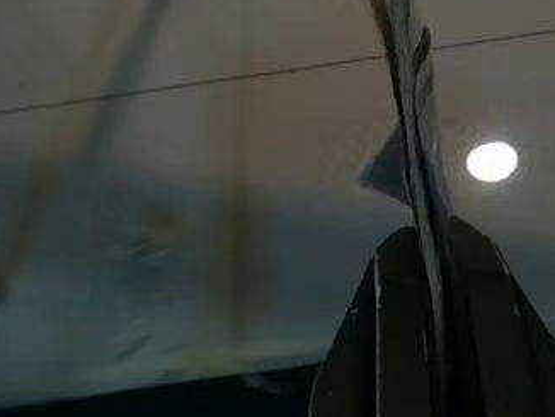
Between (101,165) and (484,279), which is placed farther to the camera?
(101,165)

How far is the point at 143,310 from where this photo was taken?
0.880 m

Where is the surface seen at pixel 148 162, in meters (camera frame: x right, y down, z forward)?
(-0.172, -0.065, 0.966)

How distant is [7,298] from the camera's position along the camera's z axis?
0.931 metres

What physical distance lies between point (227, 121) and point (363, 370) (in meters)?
0.902

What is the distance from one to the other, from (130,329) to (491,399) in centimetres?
83.8

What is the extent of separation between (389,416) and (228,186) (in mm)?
852

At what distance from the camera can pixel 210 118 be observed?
97.6 cm

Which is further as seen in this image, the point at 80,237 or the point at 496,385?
the point at 80,237

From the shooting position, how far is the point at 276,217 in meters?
0.884

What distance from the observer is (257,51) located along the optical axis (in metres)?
1.009

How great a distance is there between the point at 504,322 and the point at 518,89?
86.3cm

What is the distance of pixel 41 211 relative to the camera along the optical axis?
0.971 m

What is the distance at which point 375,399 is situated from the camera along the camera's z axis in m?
0.075

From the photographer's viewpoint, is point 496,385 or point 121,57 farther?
point 121,57

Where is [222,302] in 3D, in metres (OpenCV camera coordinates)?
(-0.064, 0.111, 0.860)

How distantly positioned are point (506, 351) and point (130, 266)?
2.820 ft

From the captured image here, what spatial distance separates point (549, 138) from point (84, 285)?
0.615 meters

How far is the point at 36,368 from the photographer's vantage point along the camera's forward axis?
34.88 inches

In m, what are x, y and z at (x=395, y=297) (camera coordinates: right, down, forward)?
(0.015, 0.011, 0.085)

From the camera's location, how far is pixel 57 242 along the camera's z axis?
3.101 feet
